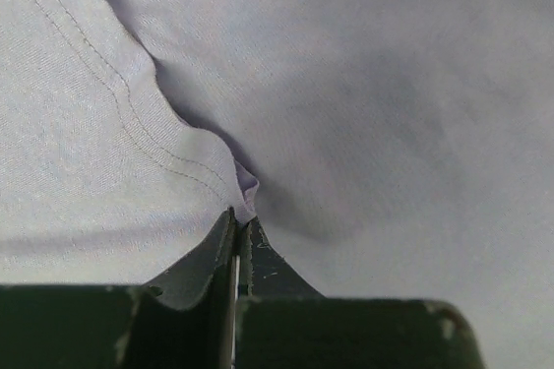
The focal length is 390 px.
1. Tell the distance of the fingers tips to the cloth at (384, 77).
About 0.076 meters straight-line.
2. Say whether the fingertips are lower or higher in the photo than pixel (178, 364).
The fingertips are higher in the photo.
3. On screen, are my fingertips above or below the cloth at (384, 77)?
In the image, the fingertips are below the cloth at (384, 77).
